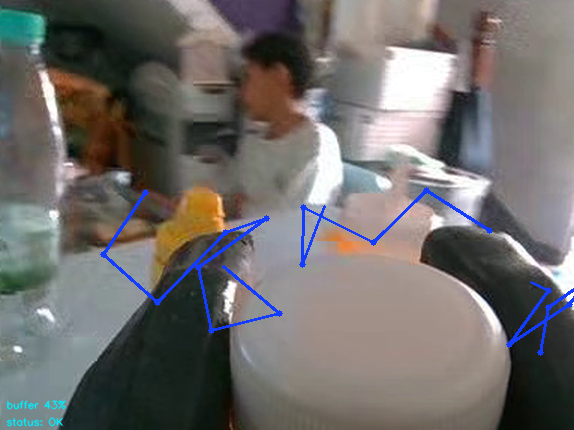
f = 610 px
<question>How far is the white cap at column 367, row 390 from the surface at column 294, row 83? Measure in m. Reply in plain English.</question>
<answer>Looks like 1.34 m.</answer>
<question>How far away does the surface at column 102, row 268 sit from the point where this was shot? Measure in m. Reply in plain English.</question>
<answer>0.53 m.</answer>
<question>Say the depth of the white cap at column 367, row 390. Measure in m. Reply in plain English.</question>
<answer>It's 0.06 m away.</answer>
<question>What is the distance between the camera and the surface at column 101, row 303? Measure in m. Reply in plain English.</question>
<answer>It's about 0.47 m away.</answer>
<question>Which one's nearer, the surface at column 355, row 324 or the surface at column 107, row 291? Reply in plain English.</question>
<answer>The surface at column 355, row 324 is nearer the lens.</answer>
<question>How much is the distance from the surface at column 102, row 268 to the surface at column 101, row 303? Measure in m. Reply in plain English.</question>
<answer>About 0.07 m, straight-line.</answer>
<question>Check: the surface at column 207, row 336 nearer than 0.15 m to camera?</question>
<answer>yes</answer>
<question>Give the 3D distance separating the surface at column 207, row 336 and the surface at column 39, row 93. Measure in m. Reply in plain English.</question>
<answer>I'd say 0.32 m.</answer>
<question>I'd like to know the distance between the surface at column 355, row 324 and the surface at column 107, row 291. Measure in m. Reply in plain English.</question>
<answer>That's roughly 0.45 m.</answer>
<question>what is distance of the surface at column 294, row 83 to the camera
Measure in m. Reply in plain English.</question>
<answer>Approximately 1.36 m.</answer>
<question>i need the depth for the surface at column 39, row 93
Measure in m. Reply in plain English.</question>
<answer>0.35 m, roughly.</answer>
